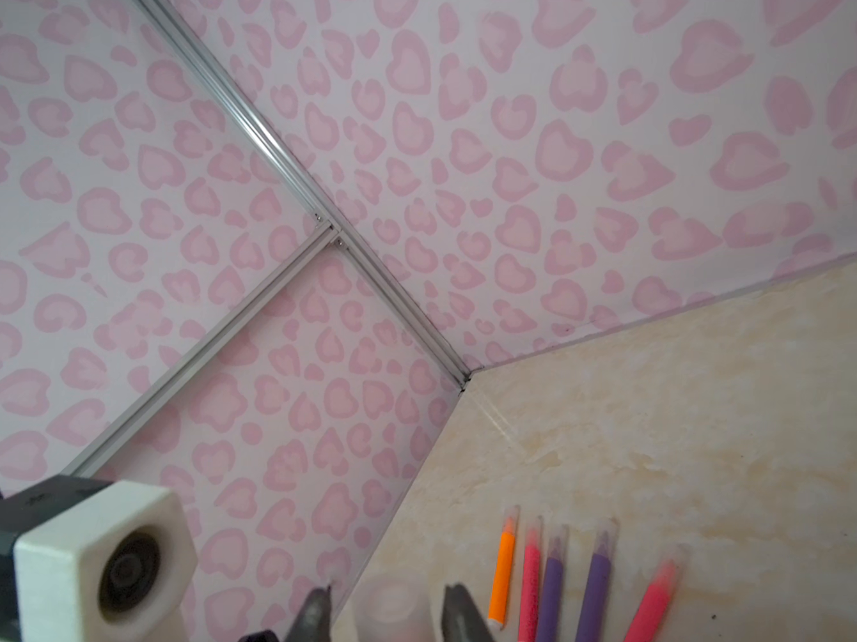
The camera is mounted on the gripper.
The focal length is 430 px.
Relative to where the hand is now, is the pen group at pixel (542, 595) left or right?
right

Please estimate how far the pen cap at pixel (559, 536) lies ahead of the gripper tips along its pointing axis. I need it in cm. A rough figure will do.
26

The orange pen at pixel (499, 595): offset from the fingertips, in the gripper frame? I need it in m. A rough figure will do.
right 0.12, down 0.30, forward 0.23

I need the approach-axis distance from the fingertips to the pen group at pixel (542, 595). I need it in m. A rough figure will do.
0.21

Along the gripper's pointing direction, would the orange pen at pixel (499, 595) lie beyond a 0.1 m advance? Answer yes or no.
yes

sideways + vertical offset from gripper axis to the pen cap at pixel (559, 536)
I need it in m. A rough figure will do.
right 0.19, down 0.26

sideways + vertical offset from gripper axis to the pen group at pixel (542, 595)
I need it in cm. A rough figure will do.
right 15, down 27

